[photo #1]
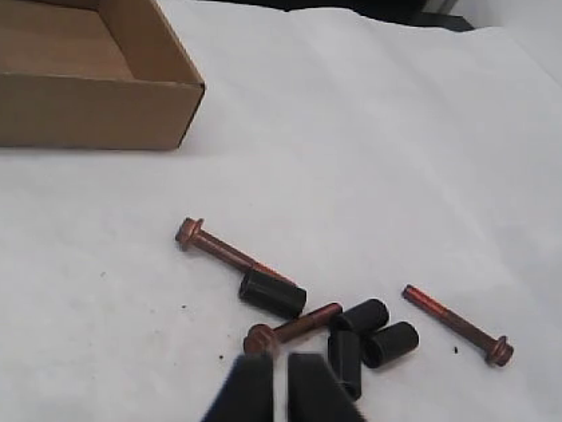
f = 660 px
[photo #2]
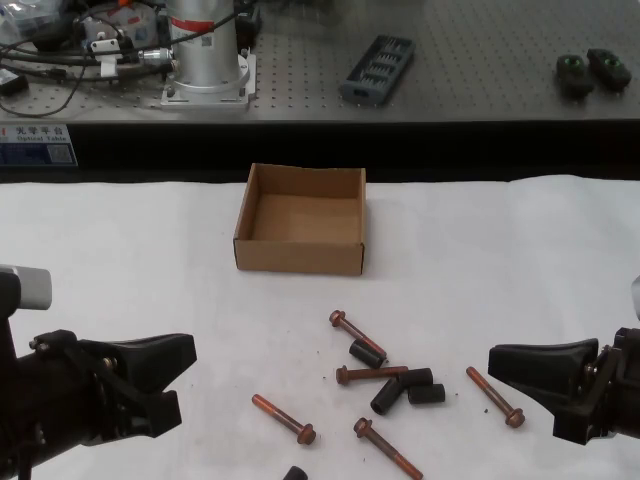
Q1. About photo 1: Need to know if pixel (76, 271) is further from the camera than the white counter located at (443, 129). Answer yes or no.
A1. no

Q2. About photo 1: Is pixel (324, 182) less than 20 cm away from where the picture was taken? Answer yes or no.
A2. no

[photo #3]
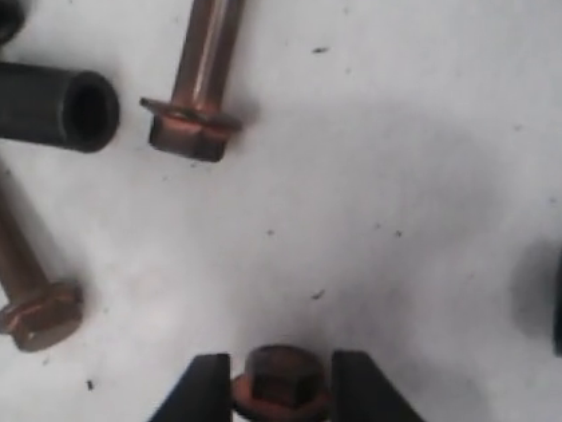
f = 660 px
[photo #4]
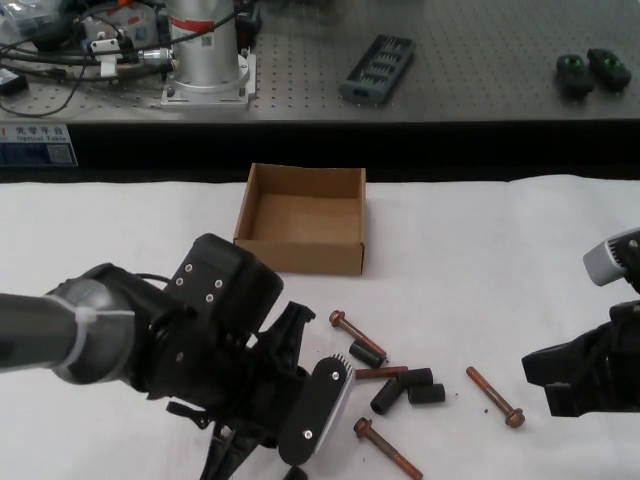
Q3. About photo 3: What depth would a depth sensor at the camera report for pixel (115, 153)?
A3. 15.5 cm

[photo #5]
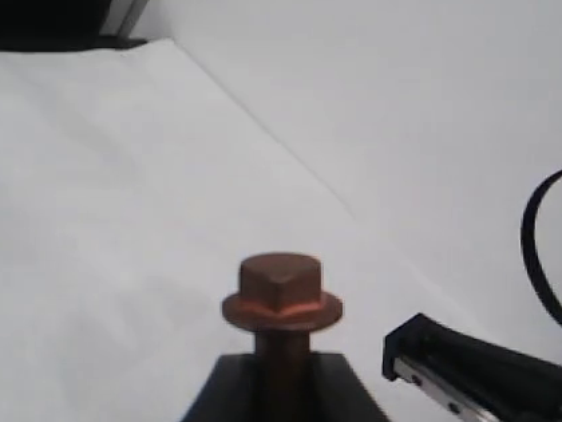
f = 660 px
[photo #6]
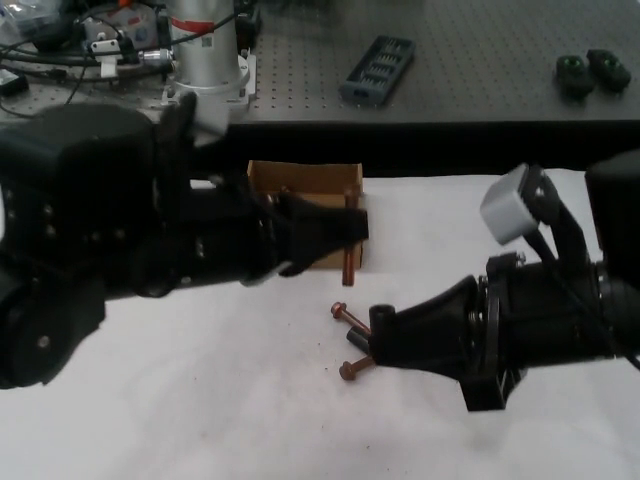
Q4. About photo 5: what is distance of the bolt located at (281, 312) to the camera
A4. 10.4 cm

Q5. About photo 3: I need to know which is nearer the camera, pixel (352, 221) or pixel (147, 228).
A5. pixel (352, 221)

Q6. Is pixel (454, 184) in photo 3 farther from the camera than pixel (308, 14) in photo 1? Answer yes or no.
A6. no

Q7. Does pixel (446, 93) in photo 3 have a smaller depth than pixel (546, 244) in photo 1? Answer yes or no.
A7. yes

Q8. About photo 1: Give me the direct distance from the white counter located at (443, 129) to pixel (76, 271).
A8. 40.2 cm

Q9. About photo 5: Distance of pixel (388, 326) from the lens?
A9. 64.4 cm

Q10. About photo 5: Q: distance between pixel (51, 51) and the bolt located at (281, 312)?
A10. 64.7 cm

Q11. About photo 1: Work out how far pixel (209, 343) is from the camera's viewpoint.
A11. 32.3 cm

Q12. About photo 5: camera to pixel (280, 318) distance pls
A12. 10.3 cm

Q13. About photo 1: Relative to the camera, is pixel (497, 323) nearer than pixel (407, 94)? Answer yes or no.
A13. yes

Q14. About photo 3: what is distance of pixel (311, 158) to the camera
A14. 13.5 cm

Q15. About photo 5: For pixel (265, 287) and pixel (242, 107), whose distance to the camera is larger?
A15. pixel (242, 107)

